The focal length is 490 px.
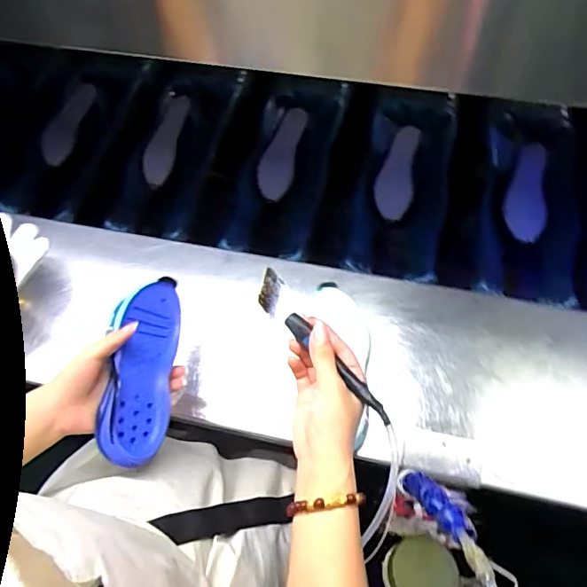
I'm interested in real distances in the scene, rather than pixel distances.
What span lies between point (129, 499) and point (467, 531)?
30.7cm

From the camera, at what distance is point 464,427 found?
0.576 m

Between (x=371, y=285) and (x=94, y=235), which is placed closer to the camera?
(x=371, y=285)

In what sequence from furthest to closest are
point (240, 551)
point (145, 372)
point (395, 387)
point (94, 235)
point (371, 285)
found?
point (94, 235), point (371, 285), point (395, 387), point (145, 372), point (240, 551)

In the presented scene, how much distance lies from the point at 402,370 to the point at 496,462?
146 millimetres

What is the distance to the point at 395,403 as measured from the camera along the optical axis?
590 millimetres

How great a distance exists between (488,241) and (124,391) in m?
0.608

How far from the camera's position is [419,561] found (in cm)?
54.0

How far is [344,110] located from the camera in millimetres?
876

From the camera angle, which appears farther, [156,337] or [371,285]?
[371,285]

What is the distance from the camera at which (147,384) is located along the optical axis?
0.527 metres

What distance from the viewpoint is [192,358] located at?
2.054 feet

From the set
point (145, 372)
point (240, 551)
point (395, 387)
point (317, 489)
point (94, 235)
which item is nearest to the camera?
point (317, 489)

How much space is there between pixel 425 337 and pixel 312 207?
1.003 ft

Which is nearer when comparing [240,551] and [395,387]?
[240,551]

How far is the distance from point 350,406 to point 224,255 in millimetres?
351

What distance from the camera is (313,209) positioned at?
817 millimetres

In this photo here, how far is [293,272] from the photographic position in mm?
674

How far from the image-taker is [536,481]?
1.814 ft

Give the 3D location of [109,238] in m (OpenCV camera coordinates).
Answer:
(-0.271, -0.081, 0.725)

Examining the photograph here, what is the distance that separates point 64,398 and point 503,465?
475 mm

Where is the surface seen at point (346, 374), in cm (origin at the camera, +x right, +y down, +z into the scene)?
(4.5, 6.9, 42.2)

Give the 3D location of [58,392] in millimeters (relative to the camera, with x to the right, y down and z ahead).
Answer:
(-224, 95, 472)
